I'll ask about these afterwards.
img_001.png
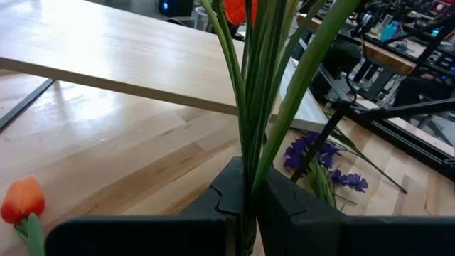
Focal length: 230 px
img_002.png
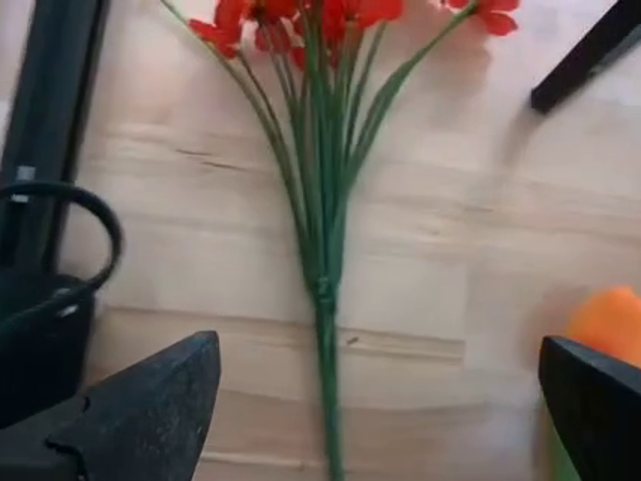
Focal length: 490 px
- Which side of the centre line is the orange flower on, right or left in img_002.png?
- right
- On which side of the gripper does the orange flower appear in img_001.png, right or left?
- left
